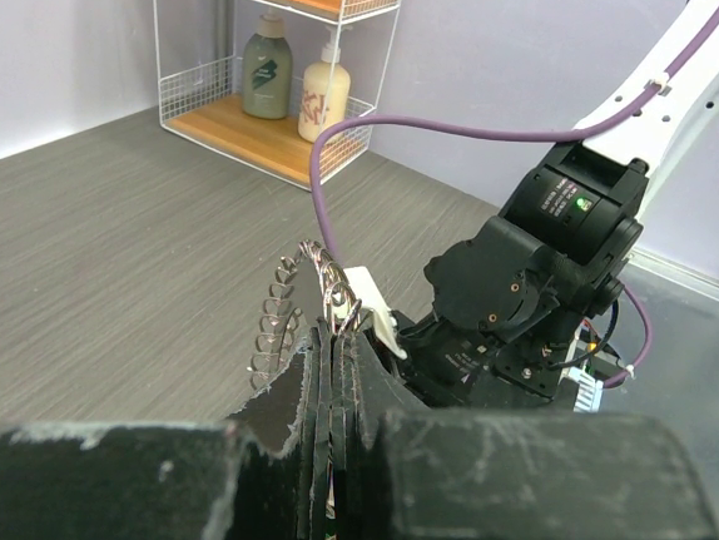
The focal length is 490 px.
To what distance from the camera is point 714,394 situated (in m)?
0.582

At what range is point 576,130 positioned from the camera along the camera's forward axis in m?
0.348

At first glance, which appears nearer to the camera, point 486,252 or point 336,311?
point 336,311

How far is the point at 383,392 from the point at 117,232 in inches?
23.79

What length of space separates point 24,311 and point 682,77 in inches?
23.96

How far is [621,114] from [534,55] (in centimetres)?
43.3

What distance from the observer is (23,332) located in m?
0.471

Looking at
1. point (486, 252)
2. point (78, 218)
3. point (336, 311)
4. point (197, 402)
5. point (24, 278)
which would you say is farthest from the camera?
point (78, 218)

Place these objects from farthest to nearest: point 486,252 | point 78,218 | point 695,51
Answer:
1. point 78,218
2. point 695,51
3. point 486,252

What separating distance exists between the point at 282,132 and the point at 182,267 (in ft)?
1.240

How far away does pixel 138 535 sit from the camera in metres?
0.029

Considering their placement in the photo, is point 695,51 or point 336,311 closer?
point 336,311

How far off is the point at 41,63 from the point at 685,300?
995mm

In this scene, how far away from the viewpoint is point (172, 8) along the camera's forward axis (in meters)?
0.816

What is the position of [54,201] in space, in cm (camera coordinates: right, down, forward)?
(-40.1, -9.1, 63.2)

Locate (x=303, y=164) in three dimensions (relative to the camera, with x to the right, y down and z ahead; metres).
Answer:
(-0.090, -0.168, 0.791)

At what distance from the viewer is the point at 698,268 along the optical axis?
76.6cm

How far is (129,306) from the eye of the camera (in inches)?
20.56

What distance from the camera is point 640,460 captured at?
3.3 cm

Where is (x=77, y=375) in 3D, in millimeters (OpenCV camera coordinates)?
(-265, 99, 448)

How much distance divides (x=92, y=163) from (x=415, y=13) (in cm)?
53.7

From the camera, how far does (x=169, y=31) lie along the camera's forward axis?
2.722 feet

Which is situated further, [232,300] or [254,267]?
[254,267]
